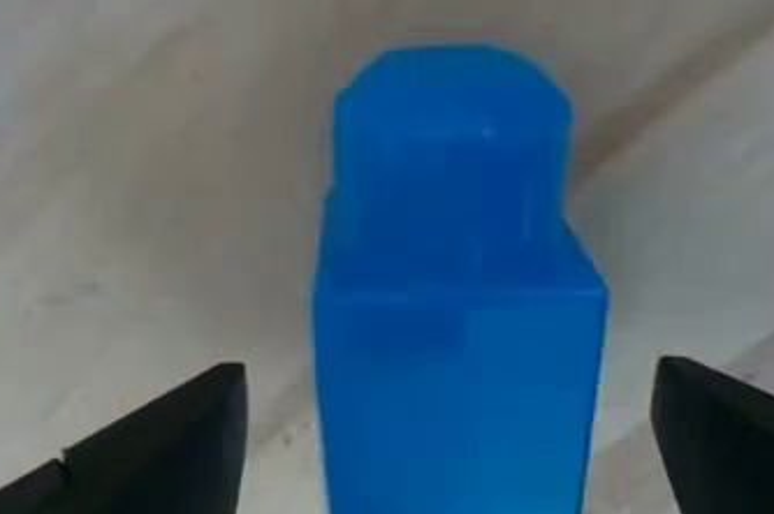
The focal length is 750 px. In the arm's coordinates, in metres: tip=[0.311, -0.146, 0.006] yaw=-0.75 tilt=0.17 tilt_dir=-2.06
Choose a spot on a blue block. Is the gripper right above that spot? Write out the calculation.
Blue block: at (455, 313)
Where the gripper would land: (446, 383)
Gap right in the picture ~ -0.003 m
Gap up in the picture ~ 0.027 m
Picture right, in the arm's axes = (cos(yaw), sin(yaw)) = (cos(-0.75), sin(-0.75)) = (0.732, -0.682)
Picture up, in the arm's axes = (-sin(yaw), cos(yaw)) = (0.682, 0.732)
Move = gap right * picture right + gap up * picture up = -0.003 * (0.732, -0.682) + 0.027 * (0.682, 0.732) = (0.016, 0.022) m
New position = tip + move = (0.311, -0.146) + (0.016, 0.022) = (0.327, -0.124) m
Length of the move = sqrt(0.016**2 + 0.022**2) = 0.027 m
Lined up (within 0.02 m)? 0.027 >= 0.02, so no
